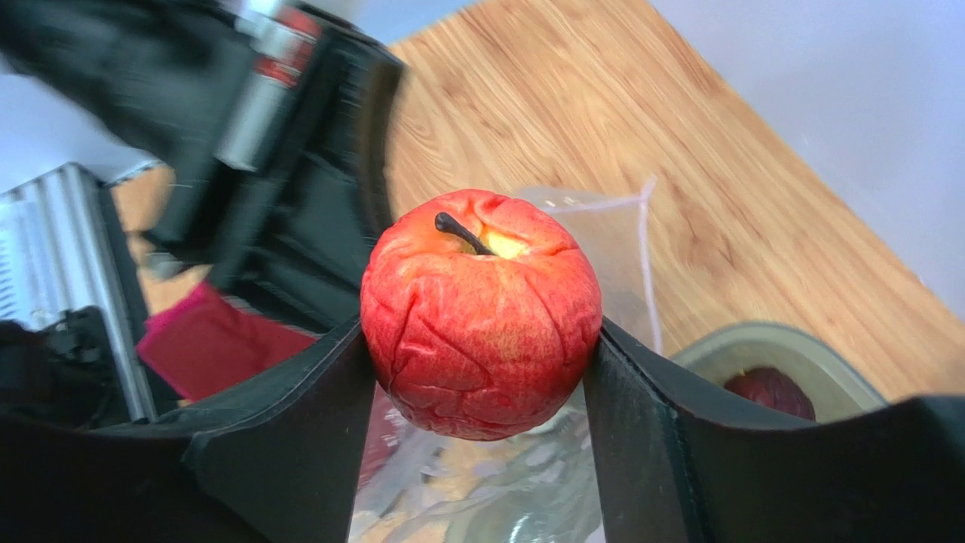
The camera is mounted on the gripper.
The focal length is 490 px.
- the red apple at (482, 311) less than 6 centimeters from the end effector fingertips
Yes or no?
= Yes.
